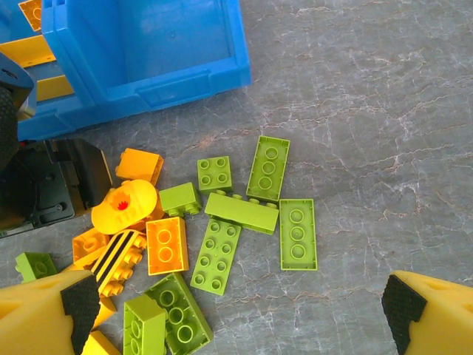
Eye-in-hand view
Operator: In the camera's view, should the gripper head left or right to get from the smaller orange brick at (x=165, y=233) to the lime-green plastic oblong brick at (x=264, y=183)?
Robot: Right
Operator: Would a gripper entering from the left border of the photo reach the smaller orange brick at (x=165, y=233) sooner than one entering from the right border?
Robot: Yes
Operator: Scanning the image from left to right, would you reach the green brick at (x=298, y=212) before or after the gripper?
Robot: After
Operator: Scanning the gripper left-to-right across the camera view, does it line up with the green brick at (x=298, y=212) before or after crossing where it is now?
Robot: After
